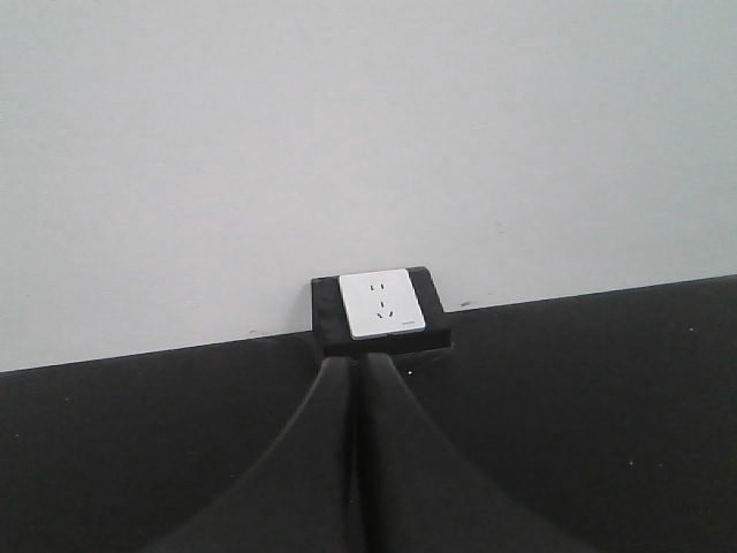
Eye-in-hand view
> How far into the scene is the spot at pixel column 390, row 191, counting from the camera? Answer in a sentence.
The camera sees the spot at pixel column 390, row 191 at a depth of 670 mm.
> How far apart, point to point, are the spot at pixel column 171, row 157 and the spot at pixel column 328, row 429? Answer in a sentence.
distance from the spot at pixel column 171, row 157 to the spot at pixel column 328, row 429 is roughly 566 mm
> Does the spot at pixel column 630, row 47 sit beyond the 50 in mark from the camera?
No
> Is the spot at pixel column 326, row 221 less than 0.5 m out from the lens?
No
